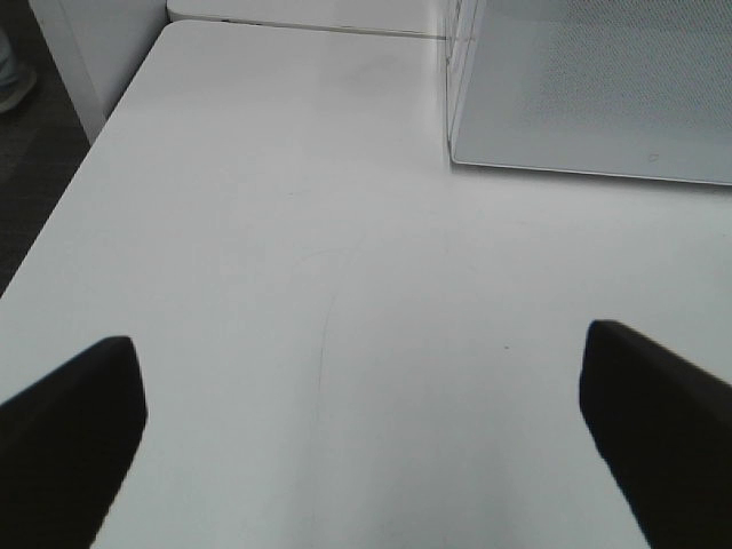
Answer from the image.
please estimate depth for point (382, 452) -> 0.363m
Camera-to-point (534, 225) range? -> 0.503m
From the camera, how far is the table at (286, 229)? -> 0.489m
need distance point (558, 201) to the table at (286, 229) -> 0.251m
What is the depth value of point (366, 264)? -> 0.466m
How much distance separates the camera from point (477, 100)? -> 0.473m
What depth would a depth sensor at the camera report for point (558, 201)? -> 0.524m
